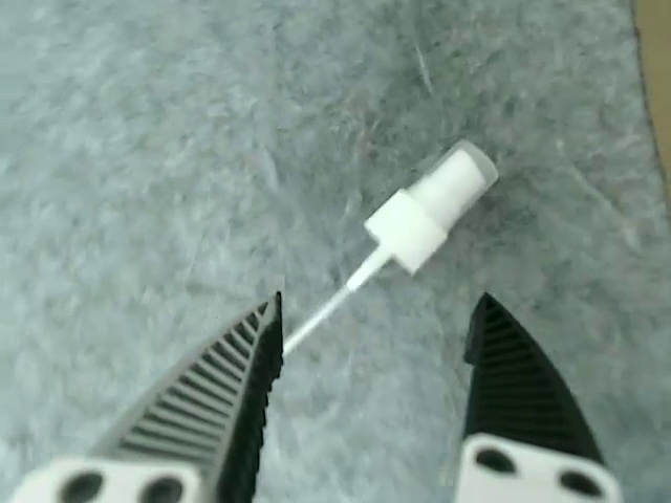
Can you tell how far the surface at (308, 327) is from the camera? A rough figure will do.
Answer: ~18 centimeters
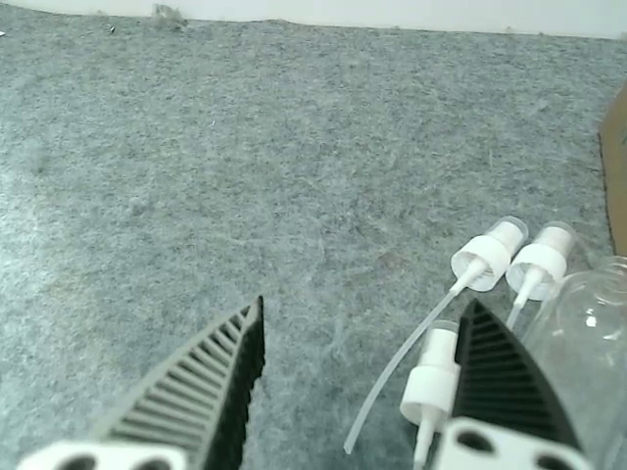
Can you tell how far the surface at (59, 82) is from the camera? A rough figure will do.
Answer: ~36 centimeters
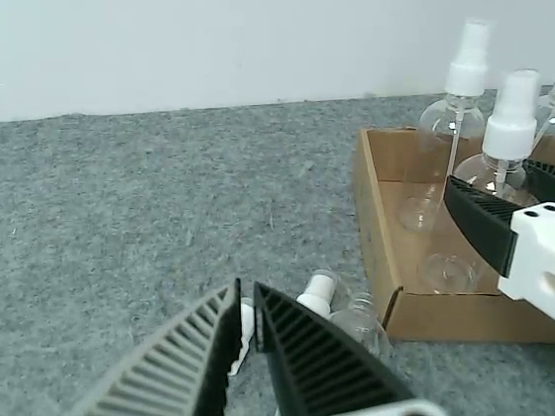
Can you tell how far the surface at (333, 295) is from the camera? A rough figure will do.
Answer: ~29 centimeters
